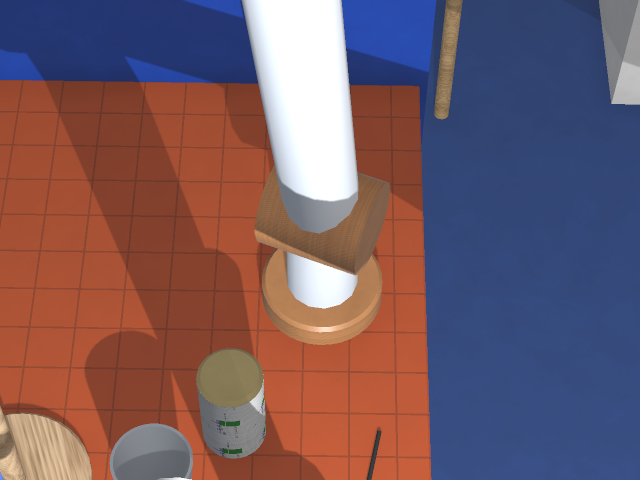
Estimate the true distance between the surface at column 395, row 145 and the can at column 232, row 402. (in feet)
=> around 1.5 feet
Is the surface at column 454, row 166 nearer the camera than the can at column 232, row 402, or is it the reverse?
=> the can at column 232, row 402
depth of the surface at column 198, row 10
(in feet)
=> around 5.7 feet
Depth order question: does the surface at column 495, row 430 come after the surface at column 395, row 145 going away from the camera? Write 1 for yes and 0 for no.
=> 1
